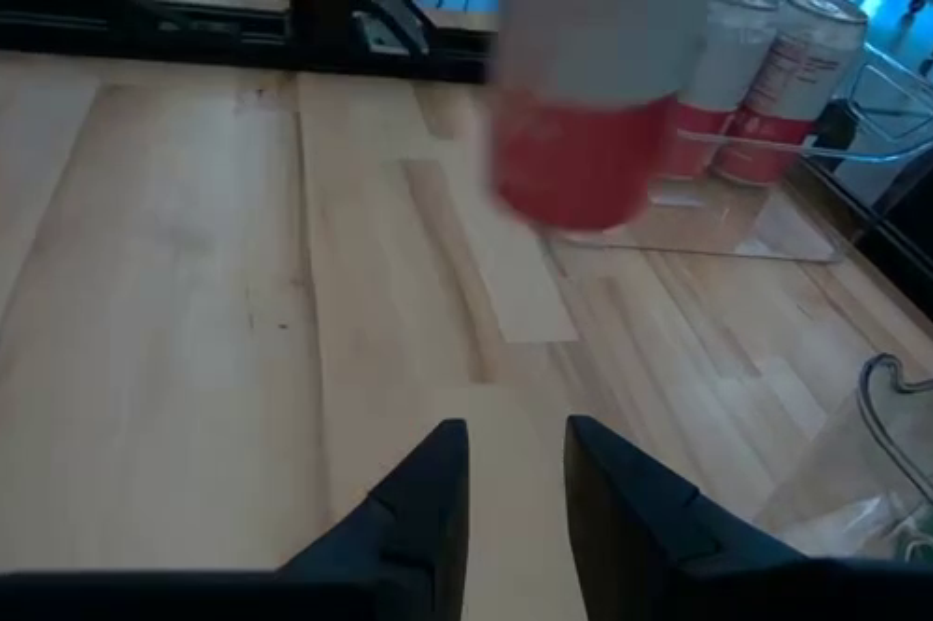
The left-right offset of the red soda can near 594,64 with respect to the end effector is 33 mm to the right.
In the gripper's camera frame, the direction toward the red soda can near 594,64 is up.
